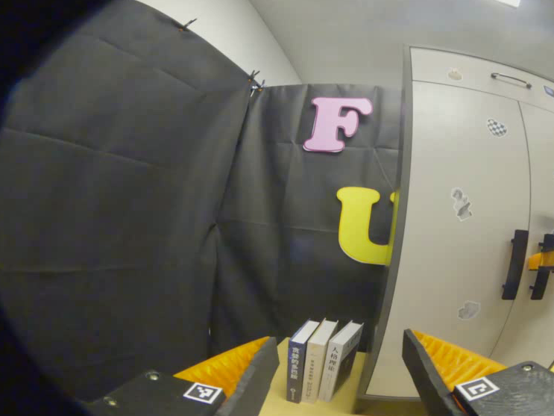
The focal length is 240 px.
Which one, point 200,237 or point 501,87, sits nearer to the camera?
point 501,87

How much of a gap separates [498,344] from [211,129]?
1.261 m

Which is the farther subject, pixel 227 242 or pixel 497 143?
pixel 227 242

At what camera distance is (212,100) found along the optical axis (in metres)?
0.970

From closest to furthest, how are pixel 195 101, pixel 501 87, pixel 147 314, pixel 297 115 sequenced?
pixel 501 87, pixel 147 314, pixel 195 101, pixel 297 115

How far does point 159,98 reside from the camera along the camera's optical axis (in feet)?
2.394

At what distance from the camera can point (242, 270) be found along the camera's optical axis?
1.027 metres

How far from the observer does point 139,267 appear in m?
0.683

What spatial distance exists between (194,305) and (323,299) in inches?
21.05

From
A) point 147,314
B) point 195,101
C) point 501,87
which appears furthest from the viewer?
point 195,101

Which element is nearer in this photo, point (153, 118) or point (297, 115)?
point (153, 118)

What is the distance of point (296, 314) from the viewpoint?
3.078 feet

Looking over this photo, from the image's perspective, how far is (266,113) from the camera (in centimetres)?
114.5

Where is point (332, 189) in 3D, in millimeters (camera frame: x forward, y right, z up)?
(946, 221, 87)

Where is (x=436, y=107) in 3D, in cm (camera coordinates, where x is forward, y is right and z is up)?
(36.9, 30.9, 24.7)

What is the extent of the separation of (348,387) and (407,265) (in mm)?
541

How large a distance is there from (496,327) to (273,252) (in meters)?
0.856

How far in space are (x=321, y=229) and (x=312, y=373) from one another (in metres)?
0.612

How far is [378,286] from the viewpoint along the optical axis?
0.803 m

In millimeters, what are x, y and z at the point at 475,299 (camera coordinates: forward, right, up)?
(297, 358, -197)

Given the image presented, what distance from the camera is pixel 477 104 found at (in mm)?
327

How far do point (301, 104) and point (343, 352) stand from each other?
46.12 inches

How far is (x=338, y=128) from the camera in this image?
3.271 feet
